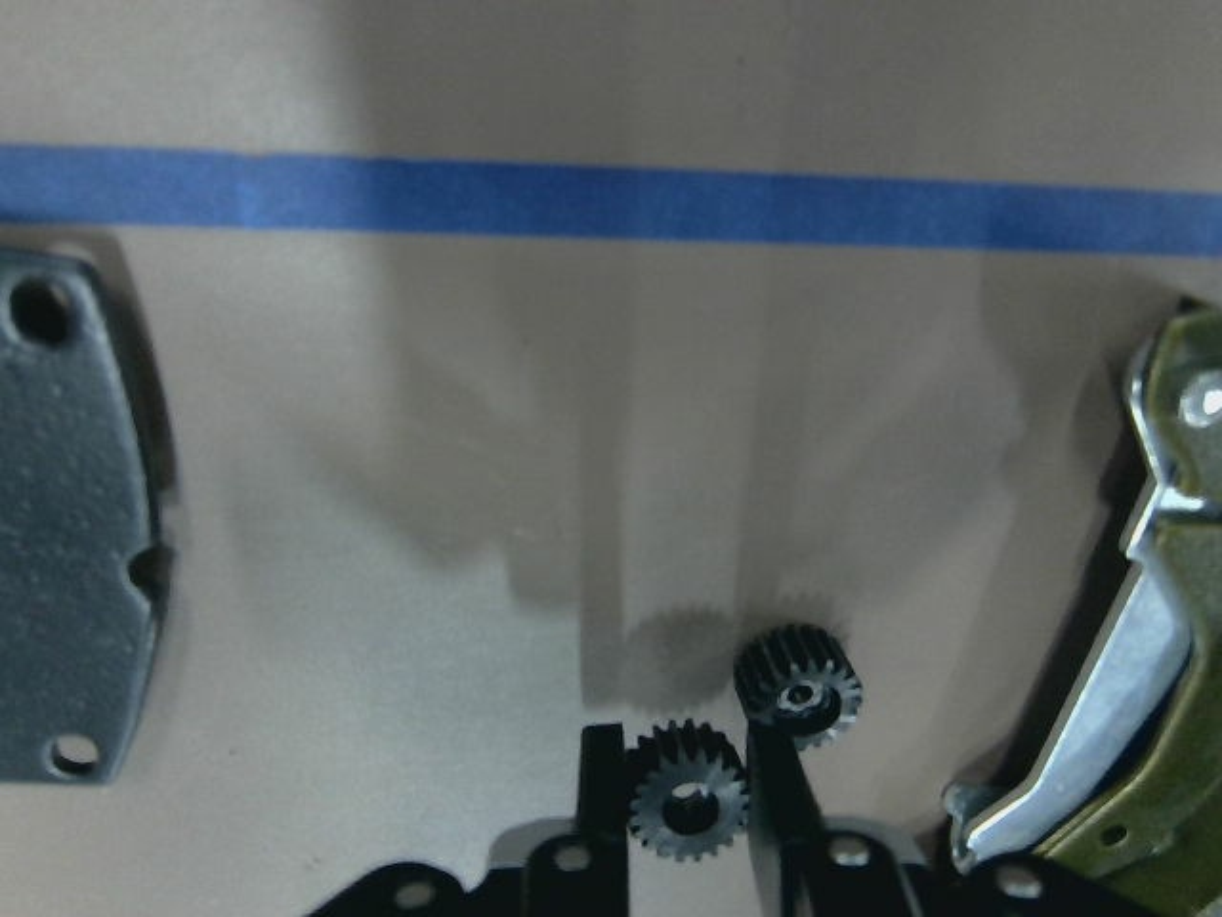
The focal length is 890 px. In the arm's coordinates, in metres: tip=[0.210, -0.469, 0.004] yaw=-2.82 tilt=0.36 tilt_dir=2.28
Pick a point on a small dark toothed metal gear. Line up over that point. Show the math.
Small dark toothed metal gear: pixel (684, 768)
Where the gripper would land: (684, 779)
Offset right in the picture ≈ -0.002 m
Offset up in the picture ≈ 0.009 m
Picture right, in the arm's axes = (cos(yaw), sin(yaw)) = (cos(-2.82), sin(-2.82)) = (-0.949, -0.316)
Picture up, in the arm's axes = (-sin(yaw), cos(yaw)) = (0.316, -0.949)
Move = offset right × picture right + offset up × picture up = -0.002 × (-0.949, -0.316) + 0.009 × (0.316, -0.949) = (0.005, -0.008) m
New position = tip + move = (0.210, -0.469) + (0.005, -0.008) = (0.215, -0.477) m
Distance to move = √(0.005² + (-0.008)²) = 0.009 m
Already lined up (within 0.02 m)? 0.009 < 0.02, so yes
